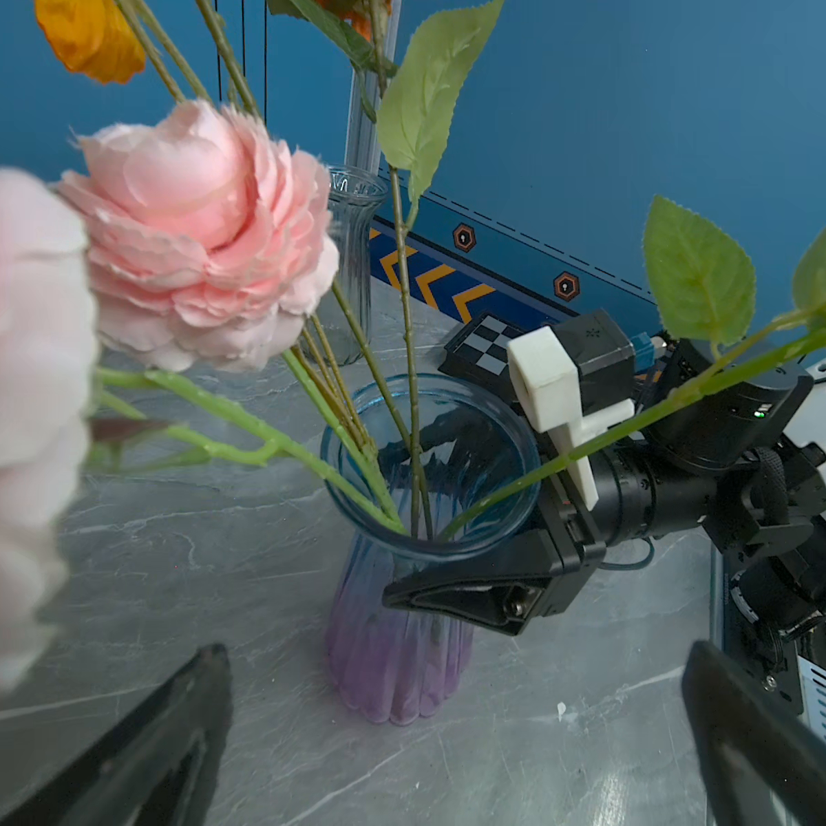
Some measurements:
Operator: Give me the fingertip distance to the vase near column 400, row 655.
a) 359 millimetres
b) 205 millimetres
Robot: b
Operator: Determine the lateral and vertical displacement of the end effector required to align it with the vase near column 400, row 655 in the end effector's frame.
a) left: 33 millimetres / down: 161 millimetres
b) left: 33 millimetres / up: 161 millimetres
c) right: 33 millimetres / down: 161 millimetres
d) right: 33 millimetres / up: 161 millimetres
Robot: a
